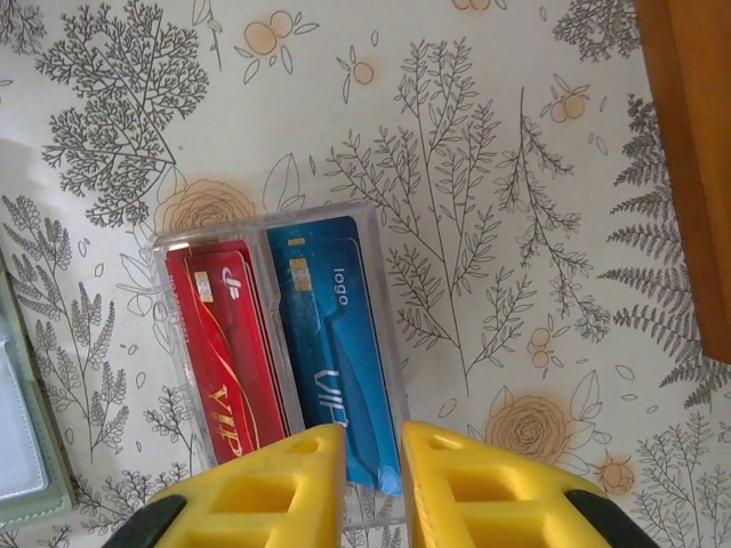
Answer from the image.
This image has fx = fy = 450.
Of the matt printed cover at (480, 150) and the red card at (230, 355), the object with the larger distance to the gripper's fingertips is the matt printed cover.
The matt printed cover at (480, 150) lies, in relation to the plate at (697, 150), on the left side of it in the image.
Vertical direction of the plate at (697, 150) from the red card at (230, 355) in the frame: up
